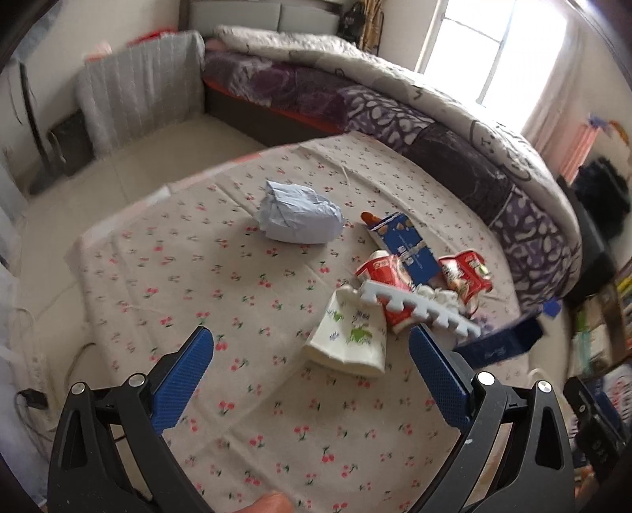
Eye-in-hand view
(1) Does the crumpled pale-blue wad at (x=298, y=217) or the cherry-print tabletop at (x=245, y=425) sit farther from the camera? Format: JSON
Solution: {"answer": "crumpled pale-blue wad"}
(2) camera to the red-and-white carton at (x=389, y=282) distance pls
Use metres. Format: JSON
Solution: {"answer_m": 0.254}
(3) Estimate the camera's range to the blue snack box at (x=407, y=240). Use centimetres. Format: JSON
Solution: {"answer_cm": 30.6}
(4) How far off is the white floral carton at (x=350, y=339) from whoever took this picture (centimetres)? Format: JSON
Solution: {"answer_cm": 22.3}
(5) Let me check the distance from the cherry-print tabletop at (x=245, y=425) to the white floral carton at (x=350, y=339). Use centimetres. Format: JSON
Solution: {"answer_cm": 13.1}
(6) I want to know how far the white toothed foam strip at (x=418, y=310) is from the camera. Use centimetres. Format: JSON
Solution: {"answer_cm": 22.1}
